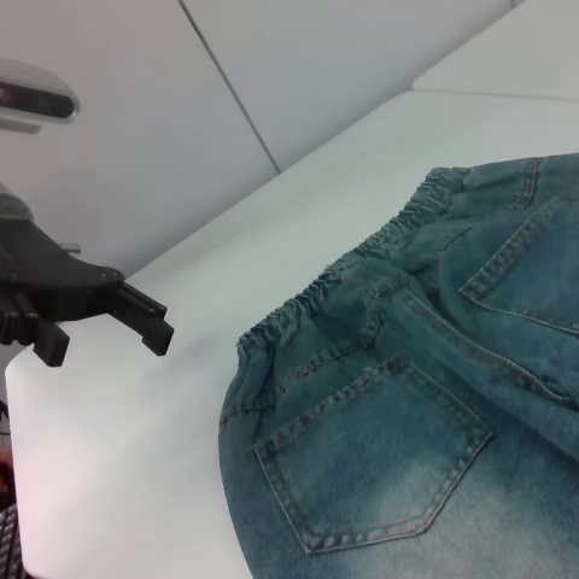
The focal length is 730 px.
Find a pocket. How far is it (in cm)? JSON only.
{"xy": [364, 469], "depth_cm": 42.9}
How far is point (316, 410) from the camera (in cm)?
49.8
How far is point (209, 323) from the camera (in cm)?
71.8
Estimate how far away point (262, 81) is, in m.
0.963
